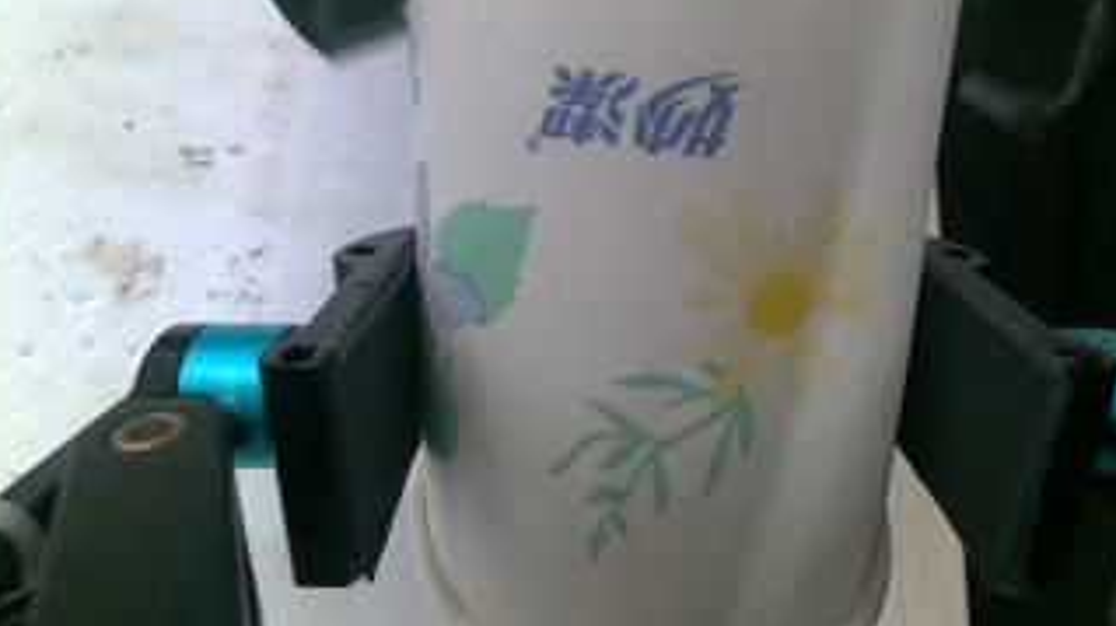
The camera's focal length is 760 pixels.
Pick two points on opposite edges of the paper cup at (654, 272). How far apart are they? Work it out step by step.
True size ≈ 4.5 cm
Edge pixels: (425, 272), (918, 272)
Size in pixels = 918 − 425 = 493 px
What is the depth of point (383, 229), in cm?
17.8
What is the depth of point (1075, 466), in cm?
6.4
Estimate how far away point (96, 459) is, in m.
0.062
